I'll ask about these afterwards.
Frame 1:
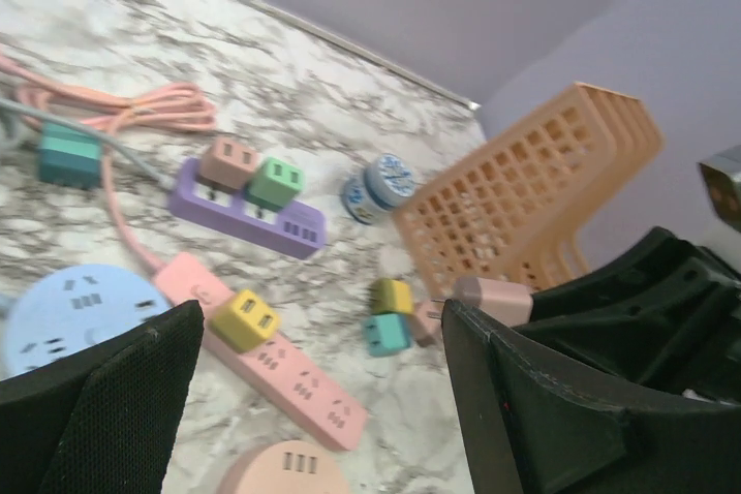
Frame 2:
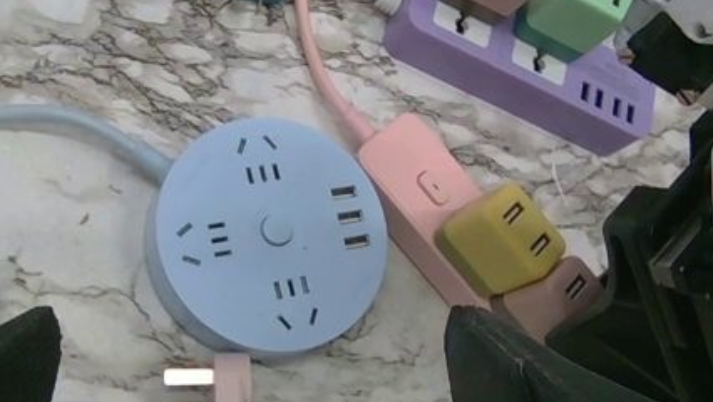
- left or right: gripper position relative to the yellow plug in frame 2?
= left
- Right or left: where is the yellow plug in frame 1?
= left
